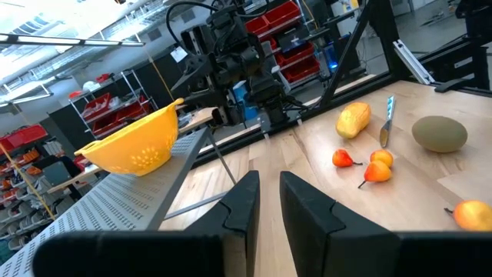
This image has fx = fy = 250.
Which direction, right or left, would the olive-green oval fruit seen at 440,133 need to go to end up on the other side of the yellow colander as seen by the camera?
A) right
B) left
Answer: B
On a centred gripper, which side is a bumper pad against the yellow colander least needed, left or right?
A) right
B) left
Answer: A
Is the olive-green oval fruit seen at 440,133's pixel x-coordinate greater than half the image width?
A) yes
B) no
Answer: A
